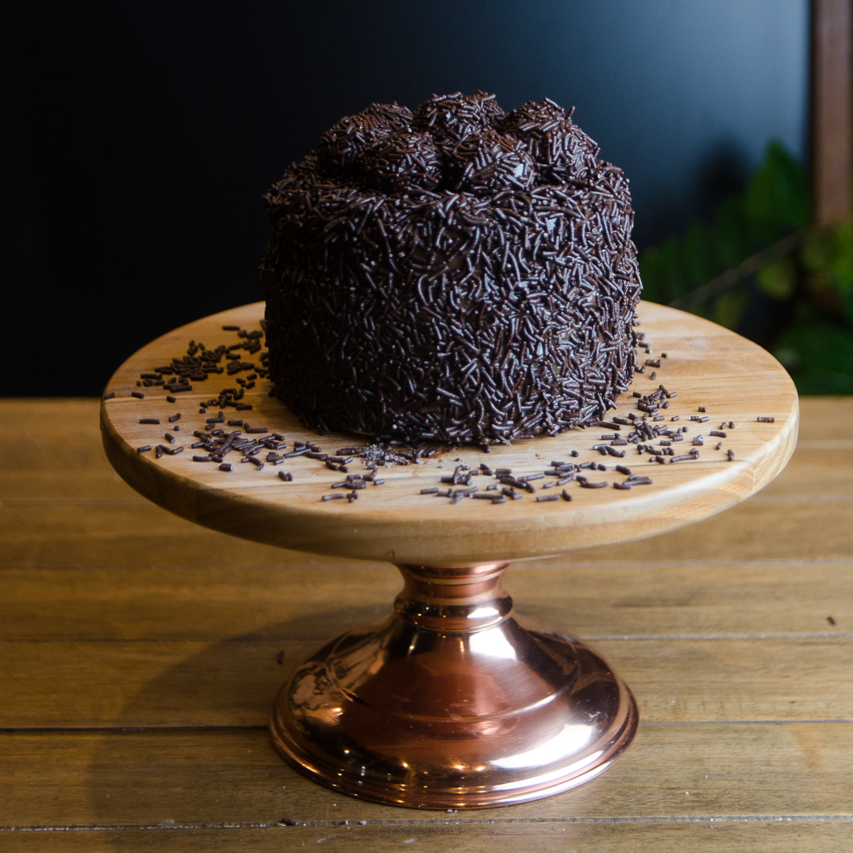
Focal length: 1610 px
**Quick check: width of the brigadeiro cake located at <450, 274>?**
I'd put it at 141 millimetres.

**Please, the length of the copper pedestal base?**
About 154 millimetres, I think.

